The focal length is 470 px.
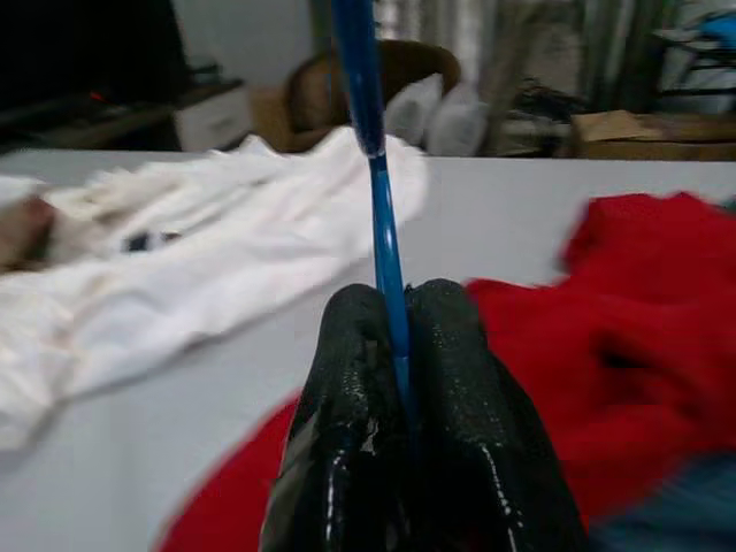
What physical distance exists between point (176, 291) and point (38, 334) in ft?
0.302

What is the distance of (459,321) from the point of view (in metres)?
0.077

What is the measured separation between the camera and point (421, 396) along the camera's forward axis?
6.7 centimetres

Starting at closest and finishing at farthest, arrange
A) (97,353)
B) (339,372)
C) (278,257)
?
(339,372), (97,353), (278,257)

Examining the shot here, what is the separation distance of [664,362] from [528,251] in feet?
0.823

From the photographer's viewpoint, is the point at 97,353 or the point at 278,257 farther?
the point at 278,257

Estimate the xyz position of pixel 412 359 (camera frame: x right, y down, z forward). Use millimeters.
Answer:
(7, 15, 76)

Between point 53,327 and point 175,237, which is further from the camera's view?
point 175,237

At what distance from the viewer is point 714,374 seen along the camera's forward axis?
0.628 ft

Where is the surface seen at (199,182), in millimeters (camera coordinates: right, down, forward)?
(-216, -112, 591)

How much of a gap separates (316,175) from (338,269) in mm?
217

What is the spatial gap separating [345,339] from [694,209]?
37.2cm

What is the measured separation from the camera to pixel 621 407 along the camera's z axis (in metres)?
0.177

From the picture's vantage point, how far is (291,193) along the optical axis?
1.847 ft

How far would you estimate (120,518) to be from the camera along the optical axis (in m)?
0.230

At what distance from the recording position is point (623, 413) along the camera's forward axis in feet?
0.574

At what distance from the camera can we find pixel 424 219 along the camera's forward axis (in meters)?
0.499

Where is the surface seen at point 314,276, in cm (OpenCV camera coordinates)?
(-4.7, 0.6, 40.3)

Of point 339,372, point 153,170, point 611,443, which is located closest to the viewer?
point 339,372

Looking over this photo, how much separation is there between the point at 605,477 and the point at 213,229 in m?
0.418

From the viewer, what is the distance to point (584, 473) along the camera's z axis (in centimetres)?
16.9

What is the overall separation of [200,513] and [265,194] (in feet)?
1.319

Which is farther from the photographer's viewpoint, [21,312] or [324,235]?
[324,235]
